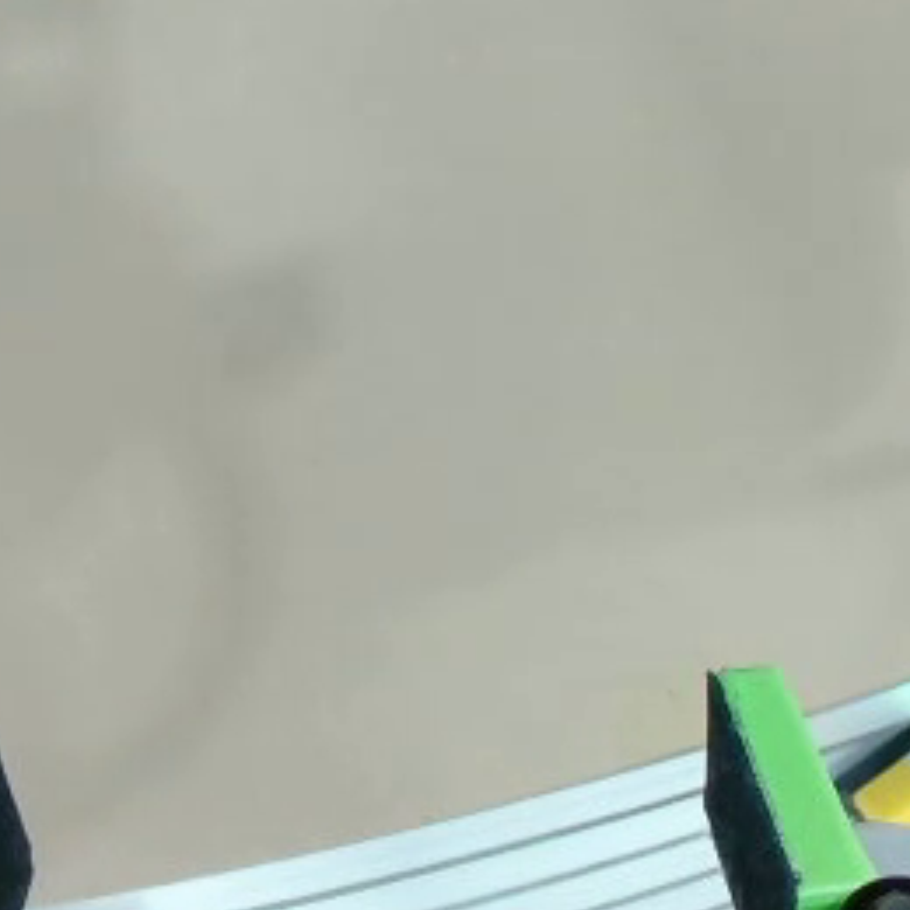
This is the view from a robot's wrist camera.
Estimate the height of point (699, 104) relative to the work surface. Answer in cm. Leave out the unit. 0.0
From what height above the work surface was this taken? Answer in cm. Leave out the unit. 39.2
